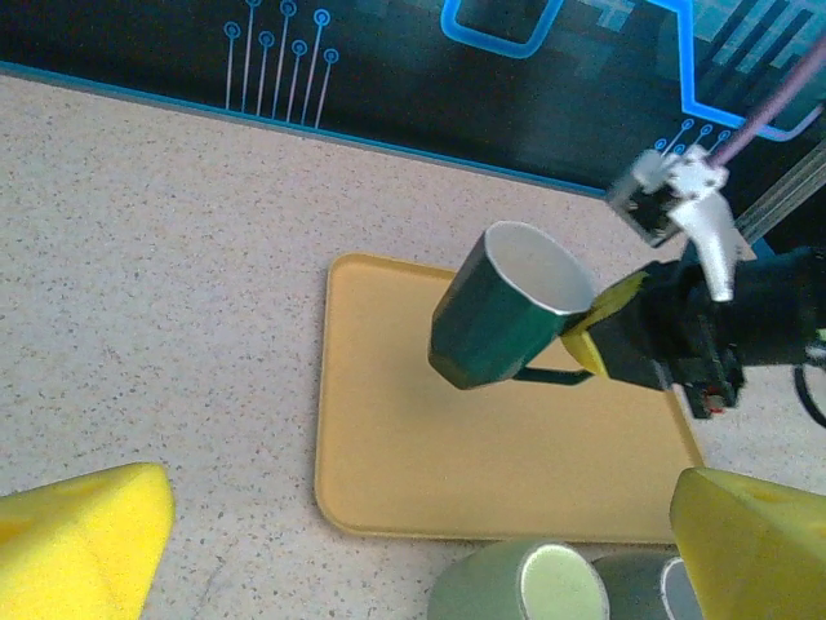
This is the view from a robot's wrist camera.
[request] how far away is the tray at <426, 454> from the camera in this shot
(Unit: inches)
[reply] 16.0 inches
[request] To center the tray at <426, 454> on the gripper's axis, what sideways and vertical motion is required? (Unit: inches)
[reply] right by 0.2 inches, down by 8.5 inches
